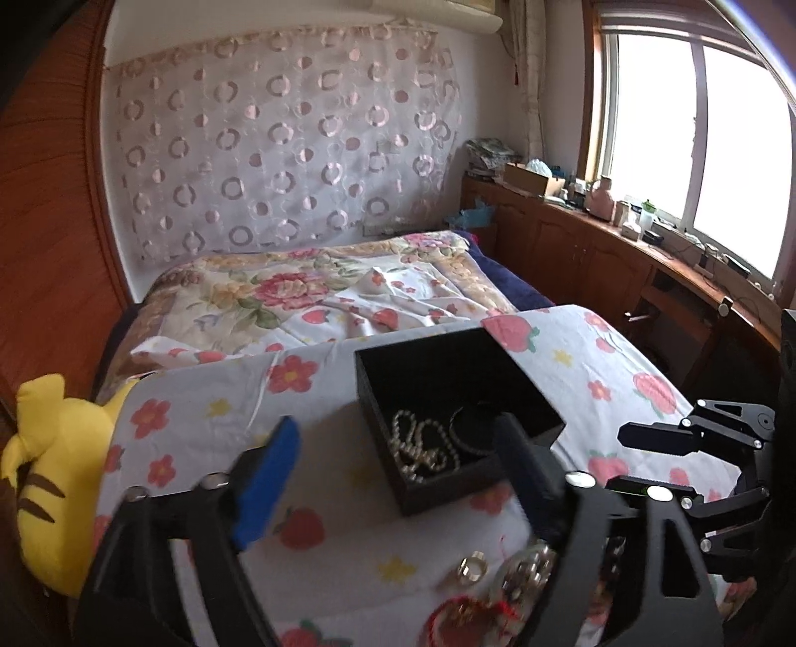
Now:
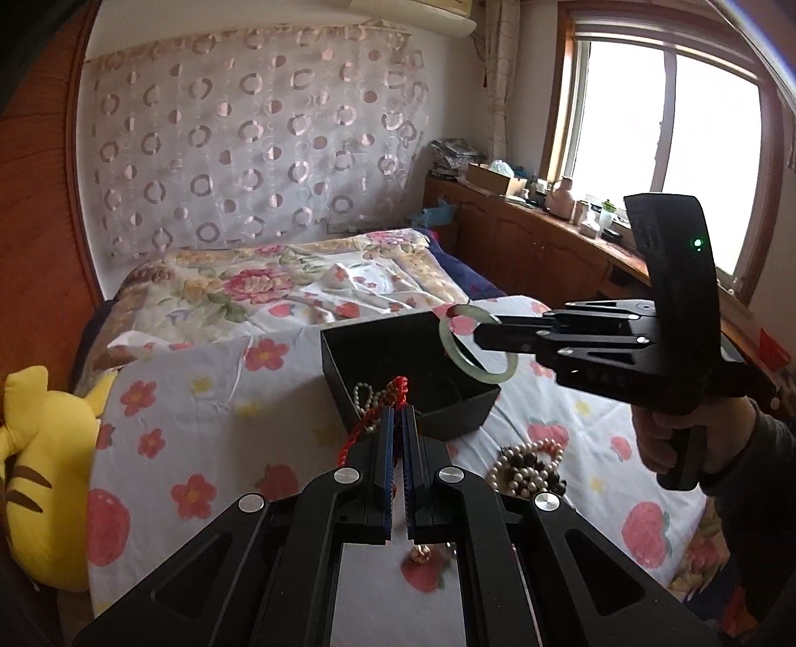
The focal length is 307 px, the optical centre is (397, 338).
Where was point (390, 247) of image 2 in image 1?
[429, 250]
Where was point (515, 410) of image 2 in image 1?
[574, 442]
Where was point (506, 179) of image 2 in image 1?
[545, 179]
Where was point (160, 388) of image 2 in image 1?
[174, 409]
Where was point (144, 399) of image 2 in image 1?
[156, 420]
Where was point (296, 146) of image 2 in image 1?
[328, 148]
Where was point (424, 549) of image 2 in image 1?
[466, 610]
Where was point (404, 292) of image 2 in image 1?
[445, 298]
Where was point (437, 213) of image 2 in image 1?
[474, 215]
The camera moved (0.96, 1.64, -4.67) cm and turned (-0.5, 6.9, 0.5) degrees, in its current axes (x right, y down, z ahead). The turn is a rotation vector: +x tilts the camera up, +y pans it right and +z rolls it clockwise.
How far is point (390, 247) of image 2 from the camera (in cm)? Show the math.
Match in image 1: (429, 250)
Lens distortion: small
Without the rotation = (429, 250) rotated by (0.5, -6.9, -0.5) degrees = (391, 247)
Shift in x = 391 - 390 = 1 px, too small to triangulate
Estimated depth ~ 129.9 cm
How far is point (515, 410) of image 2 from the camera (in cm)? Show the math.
Match in image 1: (574, 442)
Lens distortion: too large to triangulate
Estimated depth ~ 30.8 cm
